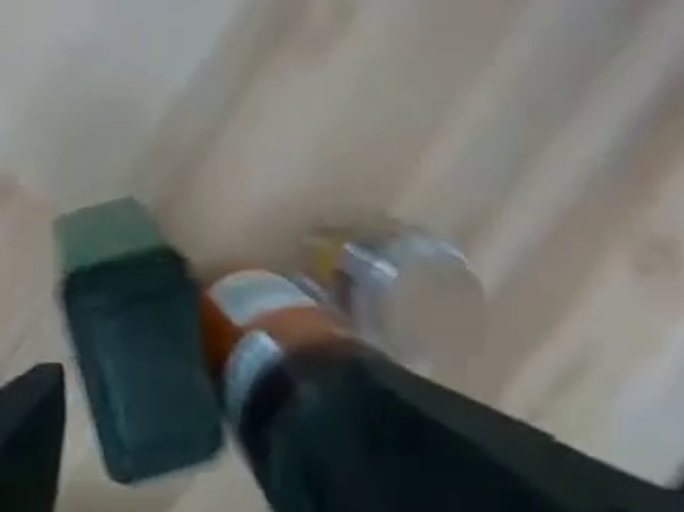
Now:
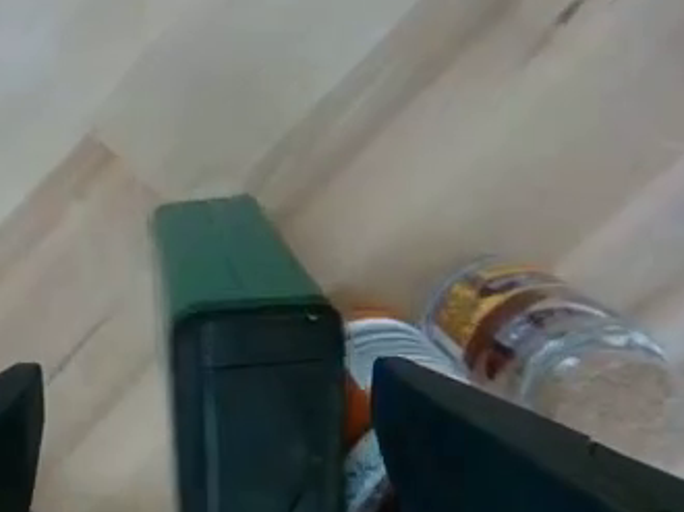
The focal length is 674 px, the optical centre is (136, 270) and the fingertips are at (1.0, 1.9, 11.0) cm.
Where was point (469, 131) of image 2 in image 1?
[294, 116]
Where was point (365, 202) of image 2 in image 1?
[227, 185]
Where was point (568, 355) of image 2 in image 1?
[392, 269]
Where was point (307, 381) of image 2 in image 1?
[170, 312]
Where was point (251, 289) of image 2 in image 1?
[116, 249]
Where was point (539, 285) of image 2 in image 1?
[373, 225]
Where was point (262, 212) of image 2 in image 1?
[144, 209]
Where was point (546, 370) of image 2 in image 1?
[376, 283]
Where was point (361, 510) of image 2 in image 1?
[237, 398]
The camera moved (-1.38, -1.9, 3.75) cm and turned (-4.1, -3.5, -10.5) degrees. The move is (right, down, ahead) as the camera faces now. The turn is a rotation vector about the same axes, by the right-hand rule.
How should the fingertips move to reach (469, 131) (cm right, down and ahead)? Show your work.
Match in image 1: (294, 116)
Lens distortion: small
Corrected for the turn = (294, 116) rotated by (4.1, 3.5, 10.5) degrees = (372, 98)
Parallax in x = 372 - 469 = -97 px
Pixels from centre = 372 - 136 = 236 px
Depth = (focal length * move right - pixels from centre * move ahead) / parallax = (674 * (-1.38) - 236 * 3.75) / (-97) = (-930.12 - 885) / (-97) = -1815.12 / (-97) = 18.7 cm
Right of the camera = (x - centre x) * depth / focal length = (469 - 136) * 18.7 / 674 = 9.2 cm
Down from the camera = (y - centre y) * depth / focal length = (131 - 270) * 18.7 / 674 = -3.9 cm
From the fingertips = (right, down, depth) - fingertips = (9.2, -3.9, 18.7) - (1.0, 1.9, 11.0) = (8.2, -5.8, 7.7) cm
Between the fingers? no
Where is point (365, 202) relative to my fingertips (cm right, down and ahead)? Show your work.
Match in image 1: (227, 185)
Lens distortion: small
Corrected for the turn = (227, 185) rotated by (4.1, 3.5, 10.5) degrees = (289, 157)
Parallax in x = 289 - 365 = -76 px
Pixels from centre = 289 - 136 = 153 px
Depth = (focal length * move right - pixels from centre * move ahead) / parallax = (674 * (-1.38) - 153 * 3.75) / (-76) = (-930.12 - 573.75) / (-76) = -1503.87 / (-76) = 19.8 cm
Right of the camera = (x - centre x) * depth / focal length = (365 - 136) * 19.8 / 674 = 6.7 cm
Down from the camera = (y - centre y) * depth / focal length = (202 - 270) * 19.8 / 674 = -2.0 cm
From the fingertips = (right, down, depth) - fingertips = (6.7, -2.0, 19.8) - (1.0, 1.9, 11.0) = (5.7, -3.9, 8.8) cm
Between the fingers? no
